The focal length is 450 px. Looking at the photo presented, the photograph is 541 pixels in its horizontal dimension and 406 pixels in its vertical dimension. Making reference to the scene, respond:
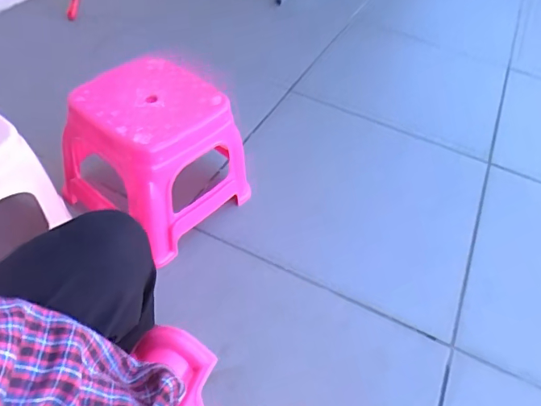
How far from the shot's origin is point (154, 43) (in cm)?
158.3

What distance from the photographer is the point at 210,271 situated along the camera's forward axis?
0.858m

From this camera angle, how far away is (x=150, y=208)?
0.805 meters

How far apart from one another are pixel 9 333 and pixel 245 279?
1.945ft

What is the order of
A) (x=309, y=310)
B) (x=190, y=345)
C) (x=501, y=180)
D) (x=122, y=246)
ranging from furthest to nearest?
(x=501, y=180) > (x=309, y=310) > (x=190, y=345) > (x=122, y=246)

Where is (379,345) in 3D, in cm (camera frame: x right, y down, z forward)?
(18.5, 24.3, 76.8)

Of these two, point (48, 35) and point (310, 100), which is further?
point (48, 35)

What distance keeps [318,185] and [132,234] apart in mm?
779

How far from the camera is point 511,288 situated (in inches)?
37.43

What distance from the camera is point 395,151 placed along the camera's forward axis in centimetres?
111.5

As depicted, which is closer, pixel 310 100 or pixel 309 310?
pixel 309 310

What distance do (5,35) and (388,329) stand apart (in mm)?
1321

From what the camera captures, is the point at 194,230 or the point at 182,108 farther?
the point at 194,230

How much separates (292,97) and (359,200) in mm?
349

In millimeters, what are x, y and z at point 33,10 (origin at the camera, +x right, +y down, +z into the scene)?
(-687, -557, 1309)

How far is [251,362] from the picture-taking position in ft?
2.509

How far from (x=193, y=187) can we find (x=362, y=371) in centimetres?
50.9

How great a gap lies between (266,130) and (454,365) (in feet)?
2.242

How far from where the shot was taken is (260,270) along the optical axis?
86.2cm

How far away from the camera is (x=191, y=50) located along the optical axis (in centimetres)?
167.3

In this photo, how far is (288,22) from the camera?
5.557ft

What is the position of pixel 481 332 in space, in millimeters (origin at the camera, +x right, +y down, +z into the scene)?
(406, 249, 867)

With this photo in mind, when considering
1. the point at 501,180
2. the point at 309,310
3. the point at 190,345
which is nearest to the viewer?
the point at 190,345
